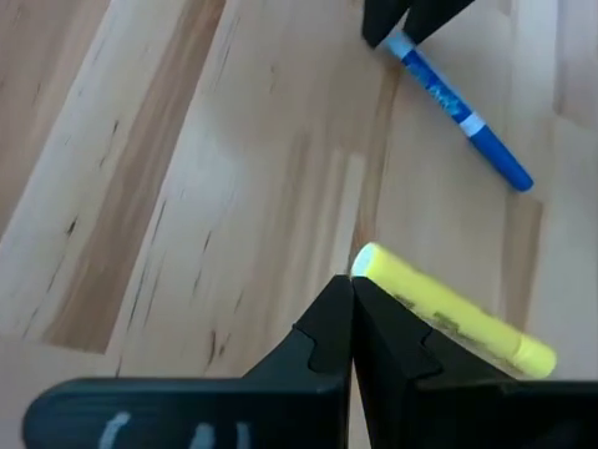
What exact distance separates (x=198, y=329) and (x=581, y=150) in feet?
0.892

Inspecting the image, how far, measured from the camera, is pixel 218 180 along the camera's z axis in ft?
0.578

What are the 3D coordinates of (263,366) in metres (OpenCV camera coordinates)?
(-0.005, 0.021, 0.061)

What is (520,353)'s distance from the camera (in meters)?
0.192

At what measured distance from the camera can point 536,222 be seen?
0.236 metres

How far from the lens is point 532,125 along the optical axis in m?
0.253

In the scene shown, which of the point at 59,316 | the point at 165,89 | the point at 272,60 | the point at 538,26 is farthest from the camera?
the point at 538,26

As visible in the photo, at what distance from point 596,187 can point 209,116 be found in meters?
0.256

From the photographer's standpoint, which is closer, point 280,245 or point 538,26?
point 280,245

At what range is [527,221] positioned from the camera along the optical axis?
0.234 m

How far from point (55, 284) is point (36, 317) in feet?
0.040

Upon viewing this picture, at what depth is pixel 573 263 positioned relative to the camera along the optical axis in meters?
0.240

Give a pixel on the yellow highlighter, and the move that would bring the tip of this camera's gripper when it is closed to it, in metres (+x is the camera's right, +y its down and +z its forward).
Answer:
(454, 313), offset (0.056, 0.021, 0.074)

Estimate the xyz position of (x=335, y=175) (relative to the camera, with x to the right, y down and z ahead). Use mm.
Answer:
(18, -24, 196)

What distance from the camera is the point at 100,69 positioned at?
169 millimetres

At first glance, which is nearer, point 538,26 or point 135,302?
point 135,302

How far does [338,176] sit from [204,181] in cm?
6.3

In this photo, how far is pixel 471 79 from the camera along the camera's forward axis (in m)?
0.243
